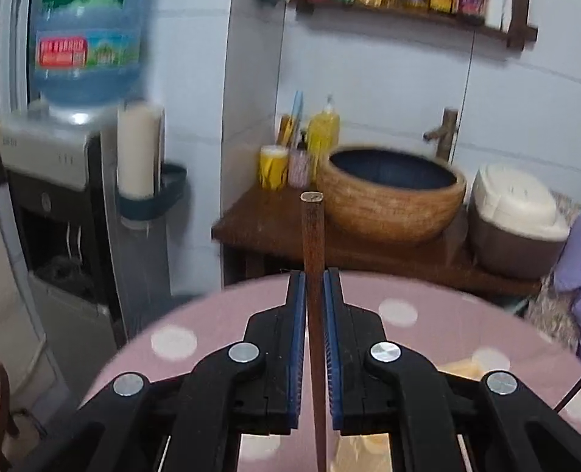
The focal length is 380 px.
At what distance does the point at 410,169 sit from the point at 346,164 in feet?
0.63

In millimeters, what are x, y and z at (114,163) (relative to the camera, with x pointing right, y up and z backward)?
(-357, 136, -685)

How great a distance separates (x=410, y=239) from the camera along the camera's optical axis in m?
0.82

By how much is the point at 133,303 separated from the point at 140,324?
8.6cm

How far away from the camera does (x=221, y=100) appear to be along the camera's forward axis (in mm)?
785

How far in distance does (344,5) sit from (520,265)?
0.82 metres

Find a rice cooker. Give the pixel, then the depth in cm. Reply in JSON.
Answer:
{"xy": [515, 228], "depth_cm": 65.5}

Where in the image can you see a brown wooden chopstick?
[314, 240]

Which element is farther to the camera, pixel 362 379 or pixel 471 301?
pixel 471 301

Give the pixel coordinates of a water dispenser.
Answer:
(83,154)

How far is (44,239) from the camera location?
31.99 inches

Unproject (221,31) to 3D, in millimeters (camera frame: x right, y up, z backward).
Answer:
(-155, 436, -711)

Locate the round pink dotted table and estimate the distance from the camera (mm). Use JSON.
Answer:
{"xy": [204, 319], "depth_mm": 585}

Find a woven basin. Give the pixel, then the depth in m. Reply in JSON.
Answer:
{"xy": [393, 197], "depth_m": 0.753}

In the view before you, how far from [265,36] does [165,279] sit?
744 millimetres

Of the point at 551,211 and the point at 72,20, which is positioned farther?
the point at 551,211

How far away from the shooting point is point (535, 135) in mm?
977

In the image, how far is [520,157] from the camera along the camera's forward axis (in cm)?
102.4

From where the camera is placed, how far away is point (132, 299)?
2.889 ft

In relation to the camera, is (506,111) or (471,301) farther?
(506,111)

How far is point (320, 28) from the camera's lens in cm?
101.0

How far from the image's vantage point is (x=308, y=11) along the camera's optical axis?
0.98 metres
